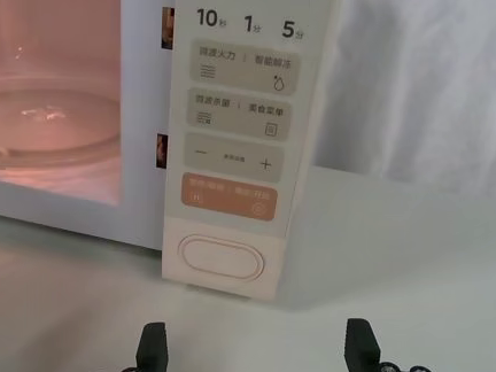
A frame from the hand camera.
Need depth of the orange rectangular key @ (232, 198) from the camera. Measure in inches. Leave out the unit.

10.9

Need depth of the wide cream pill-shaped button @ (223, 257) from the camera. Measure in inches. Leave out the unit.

11.8

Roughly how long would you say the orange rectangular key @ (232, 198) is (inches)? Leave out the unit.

2.3

